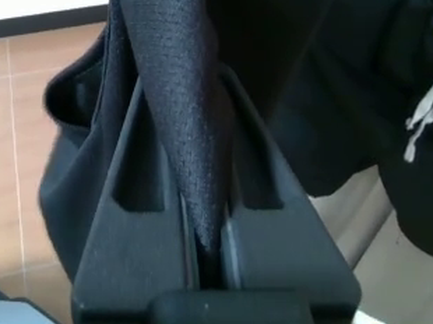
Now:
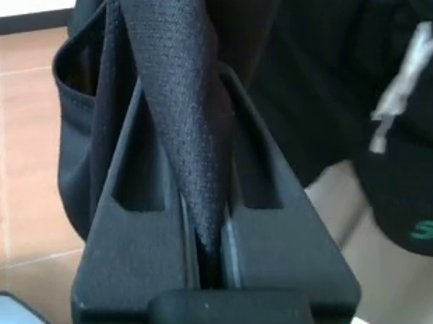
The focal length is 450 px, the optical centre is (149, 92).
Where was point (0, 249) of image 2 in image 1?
[16, 252]
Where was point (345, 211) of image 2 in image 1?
[369, 218]
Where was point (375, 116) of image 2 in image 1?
[409, 125]
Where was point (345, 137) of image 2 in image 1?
[375, 146]
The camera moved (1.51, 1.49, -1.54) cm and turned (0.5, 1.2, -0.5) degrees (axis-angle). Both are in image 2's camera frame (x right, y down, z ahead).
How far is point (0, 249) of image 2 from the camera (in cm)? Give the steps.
Same point in image 1: (16, 252)
Lens distortion: small
With the camera's turn undone = (16, 252) rotated by (-0.5, -1.2, 0.5) degrees = (4, 256)
Shift in y = 256 − 249 = 7 px, too small to triangulate
Estimated depth ≈ 115.3 cm
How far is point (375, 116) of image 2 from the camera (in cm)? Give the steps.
Same point in image 1: (409, 125)
Lens distortion: small
With the camera's turn undone = (409, 125) rotated by (-0.5, -1.2, 0.5) degrees = (396, 131)
Shift in x = 396 − 375 = 21 px
Pixels from centre = 396 − 149 = 247 px
Depth = (focal length × move right − pixels from centre × move ahead) ÷ shift = (450 × 1.51 − 247 × (-1.54)) ÷ 21 = (679.5 − (-380.38)) ÷ 21 = 1059.88 ÷ 21 = 50.5 cm
